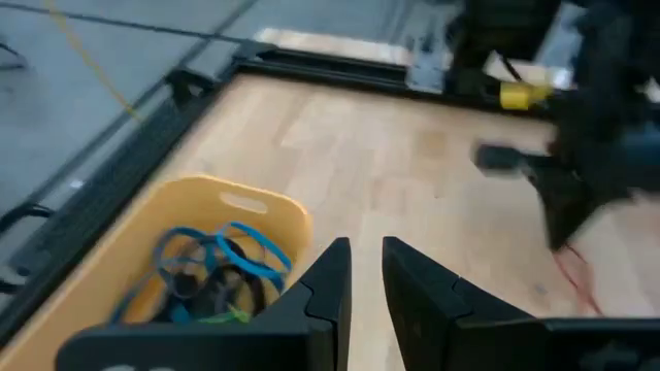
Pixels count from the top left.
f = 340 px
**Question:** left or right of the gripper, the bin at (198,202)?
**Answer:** left

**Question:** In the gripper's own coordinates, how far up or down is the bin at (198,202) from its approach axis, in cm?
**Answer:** down: 6.3

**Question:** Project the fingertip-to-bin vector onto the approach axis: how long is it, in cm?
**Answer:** 19.2

